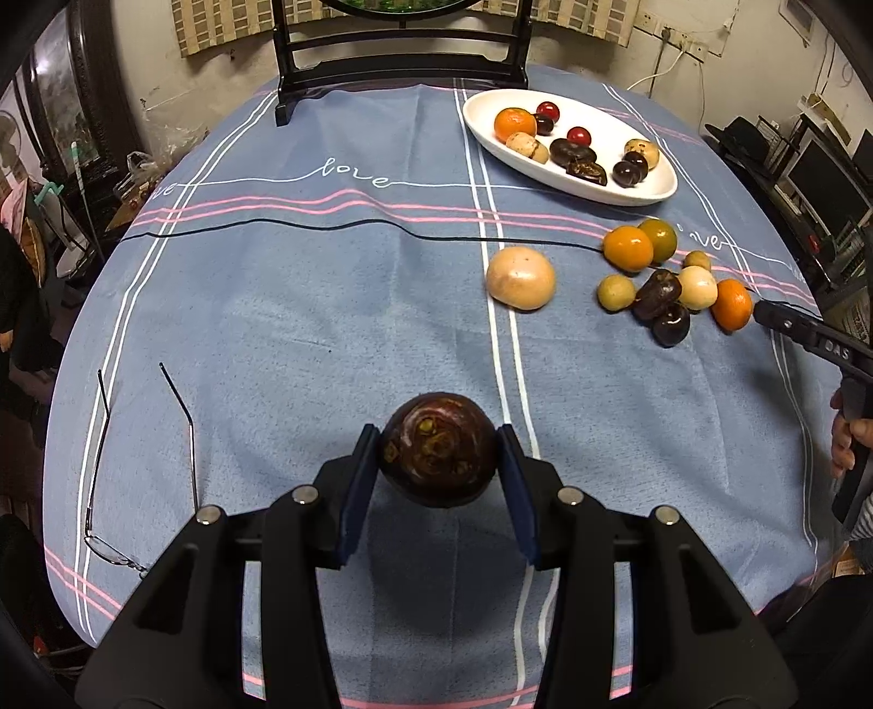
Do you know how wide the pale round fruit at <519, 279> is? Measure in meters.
About 0.045 meters.

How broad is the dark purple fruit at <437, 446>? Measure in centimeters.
Probably around 4.0 centimeters.

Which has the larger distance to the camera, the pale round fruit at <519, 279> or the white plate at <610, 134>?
It would be the white plate.

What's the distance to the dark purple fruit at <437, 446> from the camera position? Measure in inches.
It's about 4.1 inches away.

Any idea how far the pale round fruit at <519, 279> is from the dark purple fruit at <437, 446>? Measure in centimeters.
I get 12.8 centimeters.

